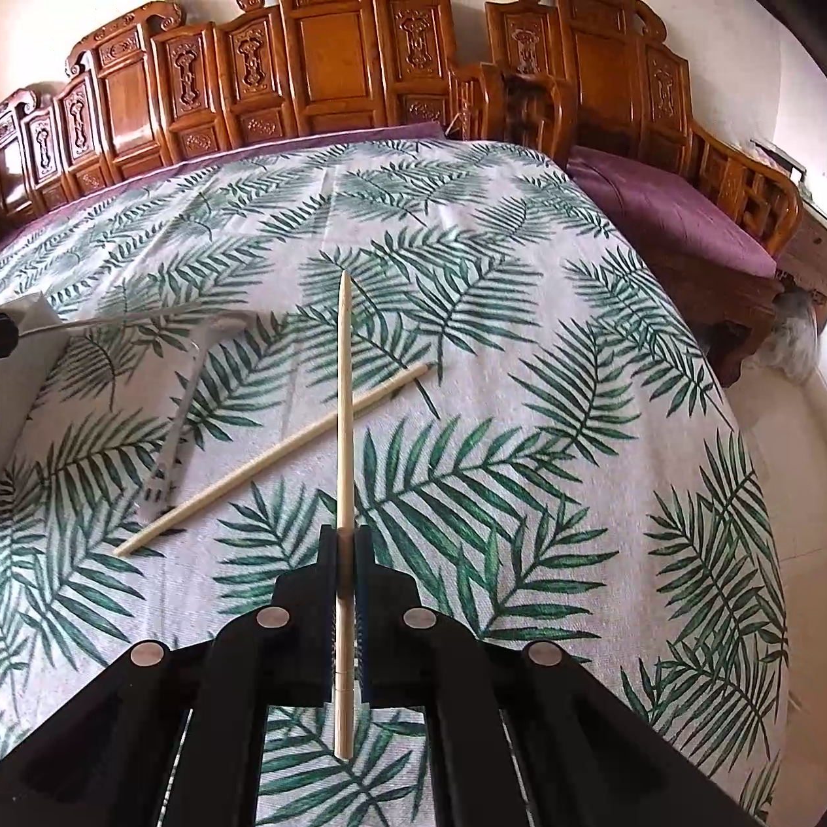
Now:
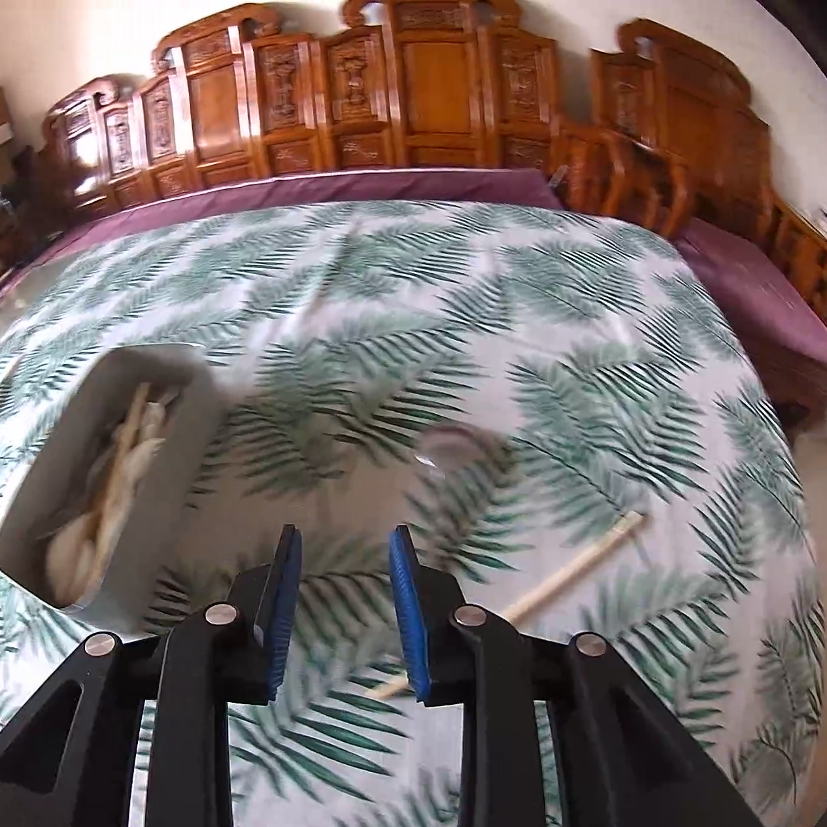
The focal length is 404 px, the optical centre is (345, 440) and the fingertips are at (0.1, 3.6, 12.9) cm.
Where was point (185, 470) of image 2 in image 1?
[25, 390]
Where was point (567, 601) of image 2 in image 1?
[319, 455]
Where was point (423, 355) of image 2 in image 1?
[227, 266]
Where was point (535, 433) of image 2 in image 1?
[314, 307]
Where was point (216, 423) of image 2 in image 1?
[57, 352]
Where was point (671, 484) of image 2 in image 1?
[481, 336]
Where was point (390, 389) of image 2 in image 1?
[189, 298]
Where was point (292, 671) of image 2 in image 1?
[66, 536]
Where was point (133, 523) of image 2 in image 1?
out of view
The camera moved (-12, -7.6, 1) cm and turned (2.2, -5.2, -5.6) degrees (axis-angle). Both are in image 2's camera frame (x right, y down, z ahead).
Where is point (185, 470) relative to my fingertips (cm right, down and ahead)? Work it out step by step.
In image 1: (25, 390)
Lens distortion: too large to triangulate
Estimated depth: about 25.6 cm
Right of the camera: about -10.7 cm
Down from the camera: about 2.0 cm
From the fingertips = (right, down, depth) - fingertips = (-10.7, 2.0, 25.6) - (0.1, 3.6, 12.9) = (-10.8, -1.6, 12.7) cm
Between the fingers? no
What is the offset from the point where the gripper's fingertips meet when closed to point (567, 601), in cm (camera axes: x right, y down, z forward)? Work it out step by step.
In image 1: (319, 455)
Lens distortion: too large to triangulate
Estimated depth: about 18.7 cm
Right of the camera: about 12.4 cm
Down from the camera: about 9.0 cm
From the fingertips = (right, down, depth) - fingertips = (12.4, 9.0, 18.7) - (0.1, 3.6, 12.9) = (12.3, 5.4, 5.8) cm
Between the fingers? no
